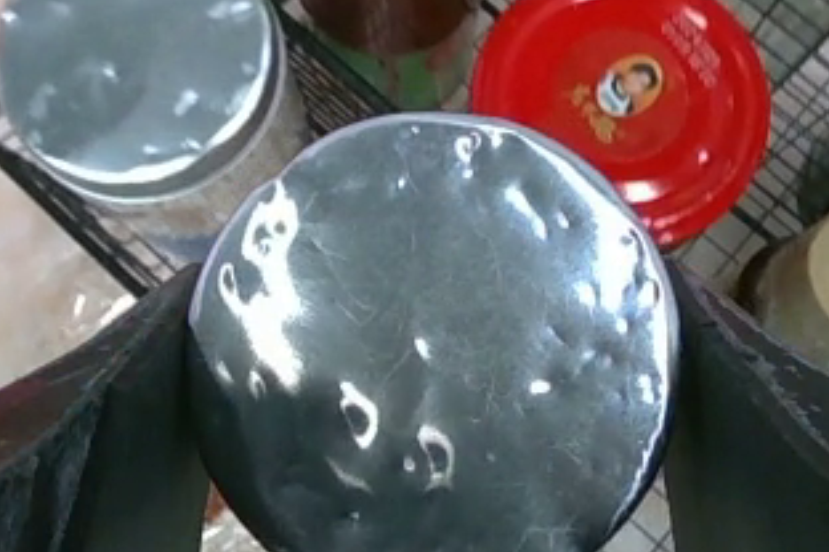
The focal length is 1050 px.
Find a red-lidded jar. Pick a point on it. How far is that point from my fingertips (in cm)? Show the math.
Where the fingertips would meet: pixel (446, 288), depth ≈ 14.9 cm
Red-lidded jar: pixel (617, 59), depth ≈ 22.8 cm
Forward = object depth − fingertip depth = 22.8 − 14.9 = 7.9 cm
Right of the fingertips ≈ 3.5 cm
Down from the fingertips ≈ -3.9 cm
Straight-line distance = √(forward² + right² + down²) = √(7.9² + 3.5² + (-3.9)²) = 9.5 cm
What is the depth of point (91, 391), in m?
0.095
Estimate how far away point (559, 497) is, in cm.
10.9
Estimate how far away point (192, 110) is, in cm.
20.9
